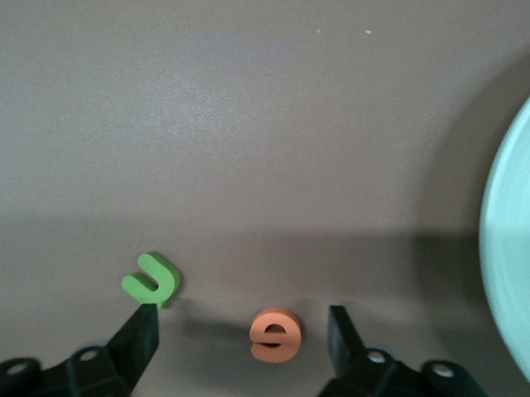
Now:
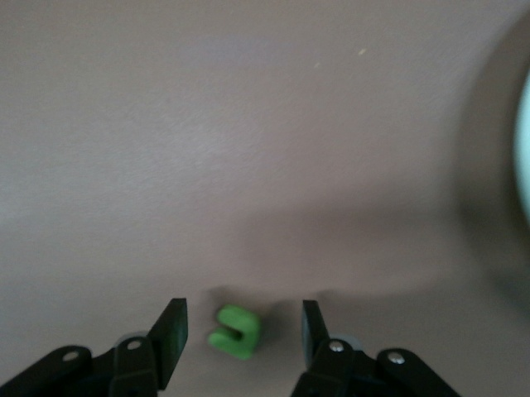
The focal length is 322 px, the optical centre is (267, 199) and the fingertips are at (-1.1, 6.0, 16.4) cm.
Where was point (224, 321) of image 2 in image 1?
[144, 267]
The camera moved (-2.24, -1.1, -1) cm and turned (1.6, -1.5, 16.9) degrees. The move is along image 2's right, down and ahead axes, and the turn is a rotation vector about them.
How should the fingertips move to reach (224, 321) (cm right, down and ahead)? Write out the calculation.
In image 1: (144, 267)
Lens distortion: small
With the camera's turn undone = (144, 267) rotated by (-1.6, 1.5, -16.9) degrees = (179, 307)
Parallax in x = 179 - 224 = -45 px
Pixels from centre = 179 - 267 = -88 px
Depth = (focal length · move right - pixels from centre · move ahead) / parallax = (322 · (-2.24) - (-88) · (-1)) / (-45) = (-721.28 - 88) / (-45) = -809.28 / (-45) = 18.0 cm
Right of the camera = (x - centre x) · depth / focal length = (224 - 267) · 18.0 / 322 = -2.4 cm
Down from the camera = (y - centre y) · depth / focal length = (321 - 199) · 18.0 / 322 = 6.8 cm
From the fingertips = (right, down, depth) - fingertips = (-2.4, 6.8, 18.0) - (-1.1, 6.0, 16.4) = (-1.3, 0.8, 1.6) cm
Between the fingers? no
